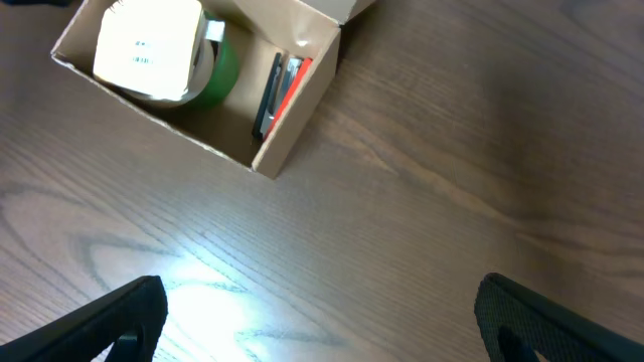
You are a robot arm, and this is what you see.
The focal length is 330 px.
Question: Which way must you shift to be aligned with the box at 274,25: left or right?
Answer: left

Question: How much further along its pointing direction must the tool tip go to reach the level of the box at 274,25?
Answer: 274 millimeters

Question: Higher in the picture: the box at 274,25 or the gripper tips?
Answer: the box at 274,25

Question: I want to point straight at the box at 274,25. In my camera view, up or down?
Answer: up

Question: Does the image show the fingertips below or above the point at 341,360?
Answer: above

